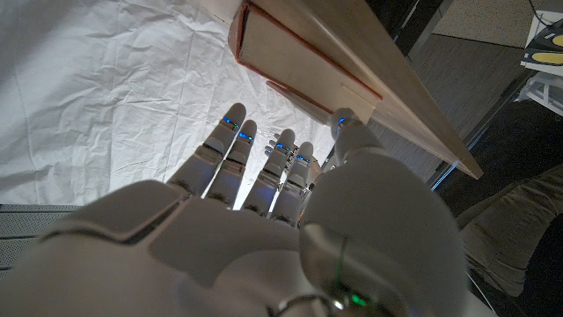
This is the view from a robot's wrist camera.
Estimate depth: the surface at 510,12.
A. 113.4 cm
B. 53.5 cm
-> A
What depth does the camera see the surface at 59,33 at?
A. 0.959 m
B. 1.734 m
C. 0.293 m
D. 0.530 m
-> D
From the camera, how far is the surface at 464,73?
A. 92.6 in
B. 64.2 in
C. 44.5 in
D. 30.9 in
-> B
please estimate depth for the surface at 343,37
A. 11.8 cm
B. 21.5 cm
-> A
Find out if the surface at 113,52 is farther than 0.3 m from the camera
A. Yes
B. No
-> A
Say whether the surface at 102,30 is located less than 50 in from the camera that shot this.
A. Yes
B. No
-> A
